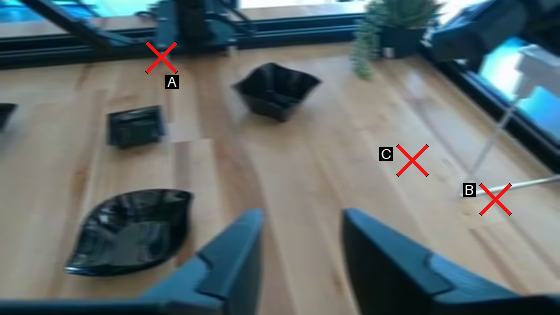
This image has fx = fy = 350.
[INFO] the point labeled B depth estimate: 36.4 centimeters.
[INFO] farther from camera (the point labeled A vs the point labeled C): The point labeled A.
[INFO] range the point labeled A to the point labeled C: 39.9 centimeters.
